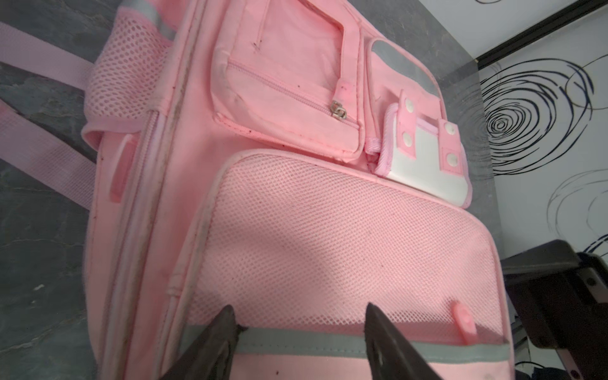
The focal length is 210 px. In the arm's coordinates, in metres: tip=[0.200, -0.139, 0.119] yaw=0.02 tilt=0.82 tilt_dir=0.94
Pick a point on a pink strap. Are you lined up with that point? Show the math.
Pink strap: pixel (53, 62)
Where the gripper would land if lowered vertically: (290, 310)
Error right in the image ≈ -0.124 m
Error up in the image ≈ 0.144 m
Image right, in the arm's axes = (cos(yaw), sin(yaw)) = (cos(0.02), sin(0.02)) = (1.000, 0.020)
Image up, in the arm's axes = (-sin(yaw), cos(yaw)) = (-0.020, 1.000)
Move = error right × image right + error up × image up = -0.124 × (1.000, 0.020) + 0.144 × (-0.020, 1.000) = (-0.127, 0.142) m
New position = tip + move = (0.200, -0.139) + (-0.127, 0.142) = (0.073, 0.003) m
Distance to move = √((-0.127)² + 0.142²) = 0.191 m
Lined up (within 0.02 m)? 0.191 ≥ 0.02, so no
